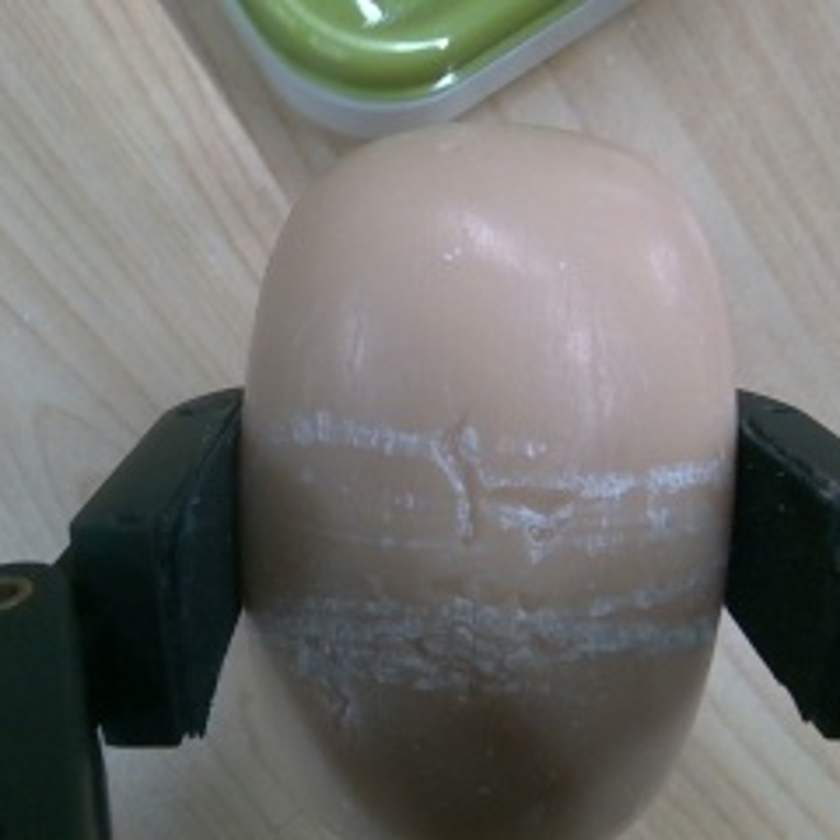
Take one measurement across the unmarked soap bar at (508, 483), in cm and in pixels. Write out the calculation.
Actual size ≈ 5.4 cm
Endpoints: (243, 483), (729, 483)
Apparent size = 729 − 243 = 486 px
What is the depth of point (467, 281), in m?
0.075
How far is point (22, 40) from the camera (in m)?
0.135
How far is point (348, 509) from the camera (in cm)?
7.8
